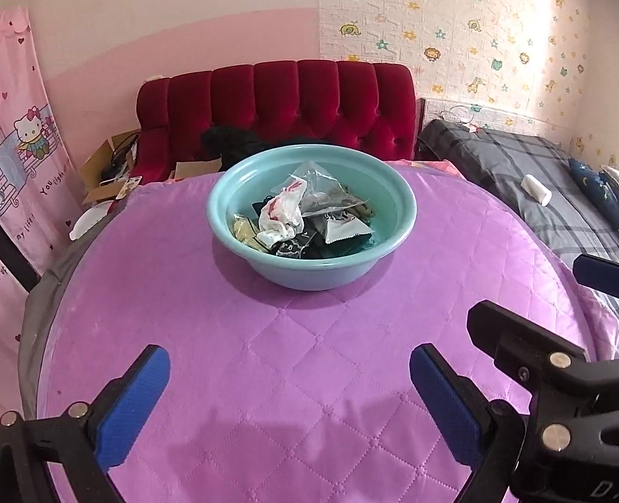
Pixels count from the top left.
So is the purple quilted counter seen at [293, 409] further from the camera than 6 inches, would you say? yep
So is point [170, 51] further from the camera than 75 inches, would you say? nope
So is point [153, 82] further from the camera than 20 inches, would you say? yep
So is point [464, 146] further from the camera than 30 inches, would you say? yep
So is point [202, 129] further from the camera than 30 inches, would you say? yep
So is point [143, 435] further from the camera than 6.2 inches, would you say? yep
